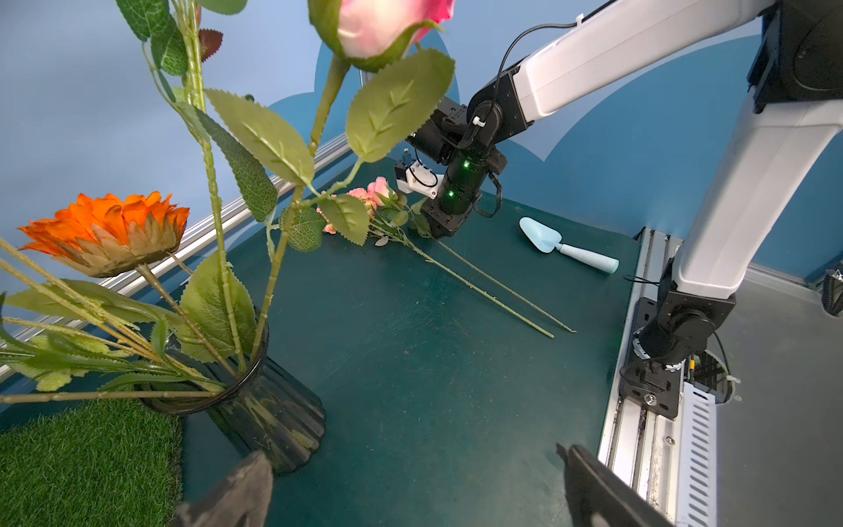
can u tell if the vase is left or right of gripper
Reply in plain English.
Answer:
The vase lies to the gripper's left.
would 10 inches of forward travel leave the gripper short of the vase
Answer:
No.
